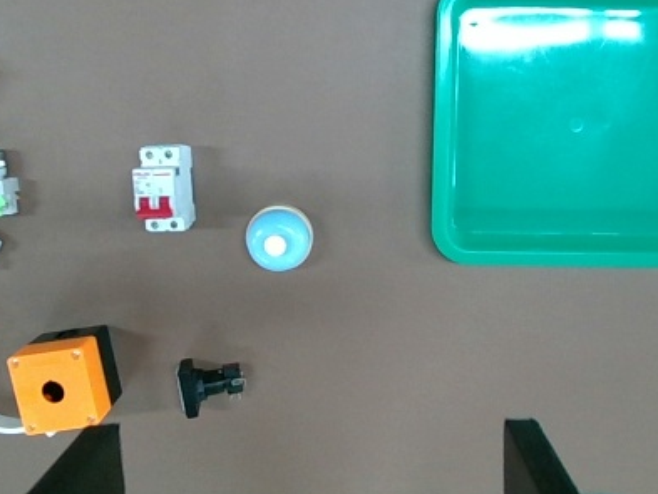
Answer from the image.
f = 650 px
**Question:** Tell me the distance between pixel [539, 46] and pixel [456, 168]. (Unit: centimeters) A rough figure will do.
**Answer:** I'd say 14 cm.

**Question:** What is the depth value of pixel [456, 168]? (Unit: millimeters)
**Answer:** Roughly 612 mm.

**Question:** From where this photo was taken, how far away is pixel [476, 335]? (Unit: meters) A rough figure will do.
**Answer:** Around 0.65 m.

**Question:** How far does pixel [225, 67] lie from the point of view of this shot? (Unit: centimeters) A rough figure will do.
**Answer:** Maybe 61 cm.

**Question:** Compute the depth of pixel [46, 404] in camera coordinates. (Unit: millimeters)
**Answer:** Pixel [46, 404] sits about 624 mm away.

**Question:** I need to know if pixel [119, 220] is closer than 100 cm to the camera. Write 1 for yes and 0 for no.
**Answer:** 1

